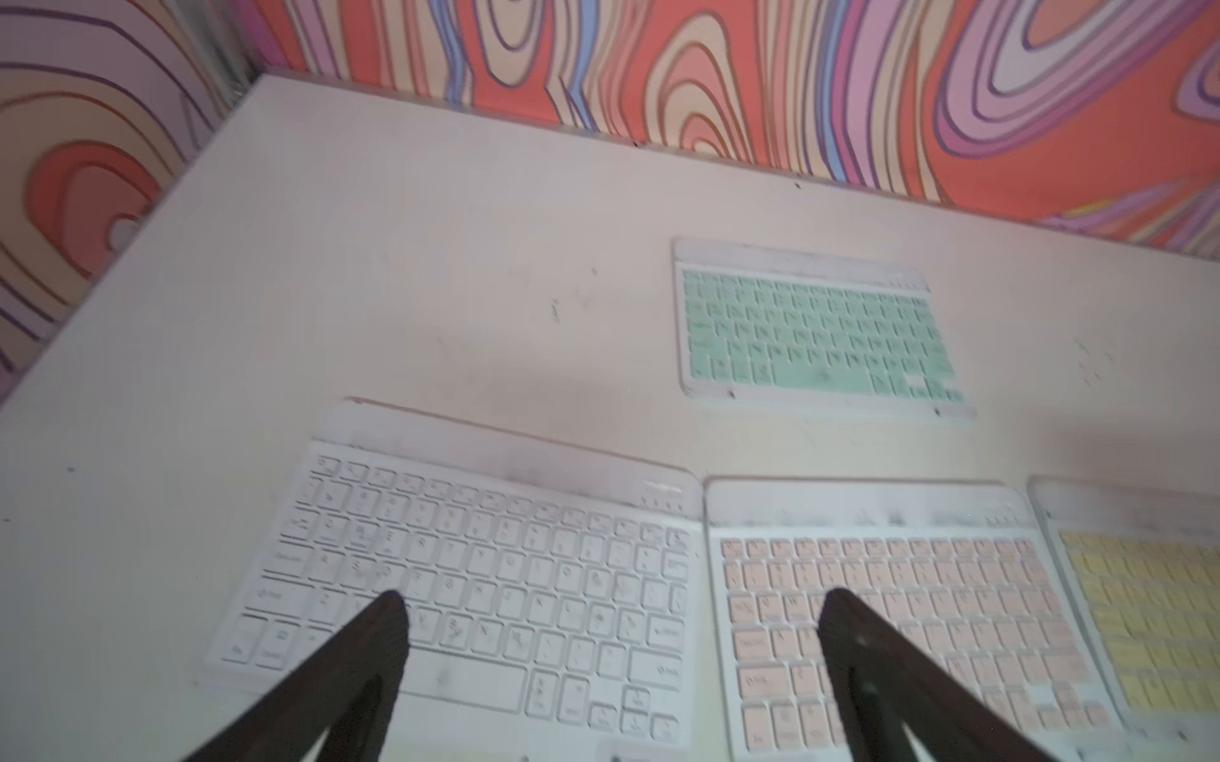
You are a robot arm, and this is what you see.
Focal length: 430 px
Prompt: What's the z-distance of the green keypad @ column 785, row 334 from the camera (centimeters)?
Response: 34.9 cm from the camera.

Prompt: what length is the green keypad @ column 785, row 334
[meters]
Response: Roughly 0.232 m at its longest.

